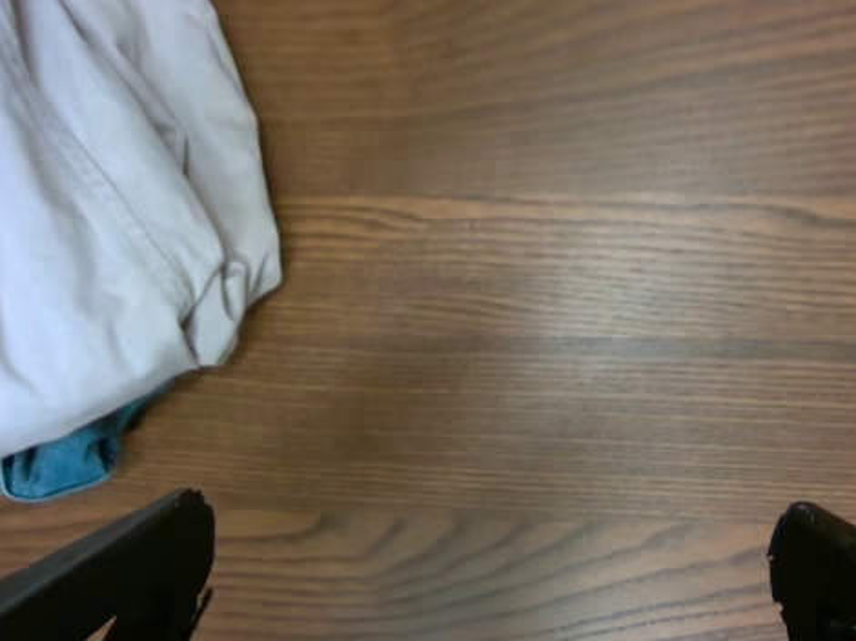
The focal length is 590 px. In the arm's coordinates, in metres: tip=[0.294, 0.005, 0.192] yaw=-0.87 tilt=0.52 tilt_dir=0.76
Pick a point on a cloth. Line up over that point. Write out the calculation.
Cloth: at (97, 261)
Going straight down, the gripper lands at: (507, 406)
Offset right in the image ~ -0.159 m
Offset up in the image ~ 0.060 m
Image right, in the arm's axes = (cos(yaw), sin(yaw)) = (cos(-0.87), sin(-0.87)) = (0.645, -0.764)
Image up, in the arm's axes = (-sin(yaw), cos(yaw)) = (0.764, 0.645)
Move = offset right * image right + offset up * image up = -0.159 * (0.645, -0.764) + 0.060 * (0.764, 0.645) = (-0.057, 0.160) m
Target = tip + move = (0.294, 0.005) + (-0.057, 0.160) = (0.237, 0.165) m
Distance to move = sqrt((-0.057)**2 + 0.160**2) = 0.170 m
Lined up before the move (within 0.02 m)? 0.170 >= 0.02, so no
